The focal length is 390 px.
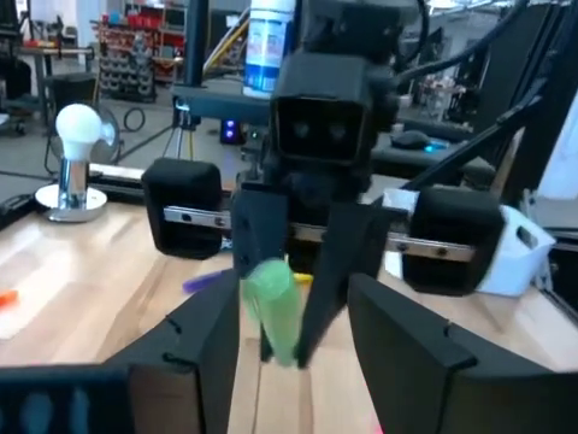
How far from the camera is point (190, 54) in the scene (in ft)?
3.020

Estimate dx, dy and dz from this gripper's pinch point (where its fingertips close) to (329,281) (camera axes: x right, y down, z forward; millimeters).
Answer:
(14, 7, 57)

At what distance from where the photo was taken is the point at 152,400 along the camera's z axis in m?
0.042

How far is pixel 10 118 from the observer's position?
3.362 meters

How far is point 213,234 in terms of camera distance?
0.762 feet

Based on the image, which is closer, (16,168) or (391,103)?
(391,103)

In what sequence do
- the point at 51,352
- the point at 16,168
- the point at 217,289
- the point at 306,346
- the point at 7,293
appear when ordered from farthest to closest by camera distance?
the point at 16,168 → the point at 7,293 → the point at 51,352 → the point at 306,346 → the point at 217,289

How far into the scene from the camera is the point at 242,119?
883 millimetres

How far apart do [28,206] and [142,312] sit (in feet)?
0.931

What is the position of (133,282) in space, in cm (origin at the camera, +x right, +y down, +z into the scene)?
(-17.2, 7.2, 41.6)

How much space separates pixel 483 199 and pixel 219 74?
927mm

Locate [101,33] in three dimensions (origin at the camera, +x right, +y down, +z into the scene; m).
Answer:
(-2.163, -2.119, 4.347)

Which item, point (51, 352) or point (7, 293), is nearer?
point (51, 352)

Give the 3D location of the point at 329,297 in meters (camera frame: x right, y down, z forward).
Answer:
(0.016, 0.033, 0.163)

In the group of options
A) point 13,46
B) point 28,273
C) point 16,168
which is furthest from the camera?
point 13,46

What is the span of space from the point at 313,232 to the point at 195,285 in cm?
25.3

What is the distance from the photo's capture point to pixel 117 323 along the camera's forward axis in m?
0.355

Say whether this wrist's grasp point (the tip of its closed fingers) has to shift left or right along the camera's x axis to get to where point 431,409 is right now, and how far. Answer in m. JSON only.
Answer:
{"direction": "right", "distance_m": 0.021}

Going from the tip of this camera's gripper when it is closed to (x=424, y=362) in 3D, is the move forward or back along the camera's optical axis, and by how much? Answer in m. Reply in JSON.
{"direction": "back", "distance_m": 0.042}

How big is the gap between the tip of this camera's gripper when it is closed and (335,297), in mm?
59

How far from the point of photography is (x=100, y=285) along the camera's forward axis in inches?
15.88

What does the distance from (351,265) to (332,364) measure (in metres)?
0.206

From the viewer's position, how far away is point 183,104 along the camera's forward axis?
0.918 meters

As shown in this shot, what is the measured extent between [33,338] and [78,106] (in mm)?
316

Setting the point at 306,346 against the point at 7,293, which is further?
the point at 7,293

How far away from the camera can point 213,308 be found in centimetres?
8.0

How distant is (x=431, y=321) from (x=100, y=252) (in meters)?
0.466
